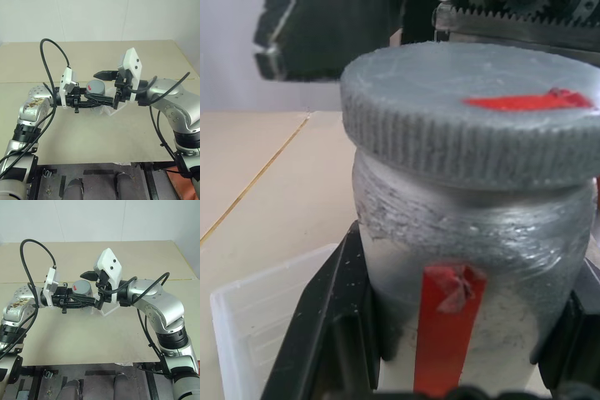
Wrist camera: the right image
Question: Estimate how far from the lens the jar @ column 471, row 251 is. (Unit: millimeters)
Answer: 52mm

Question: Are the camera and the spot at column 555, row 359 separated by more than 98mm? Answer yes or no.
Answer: No

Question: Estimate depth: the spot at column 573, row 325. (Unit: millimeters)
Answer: 60mm

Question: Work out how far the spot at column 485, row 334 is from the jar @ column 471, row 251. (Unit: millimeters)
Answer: 18mm

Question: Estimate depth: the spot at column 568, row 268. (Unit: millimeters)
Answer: 56mm

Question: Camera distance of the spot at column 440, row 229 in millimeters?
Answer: 52mm

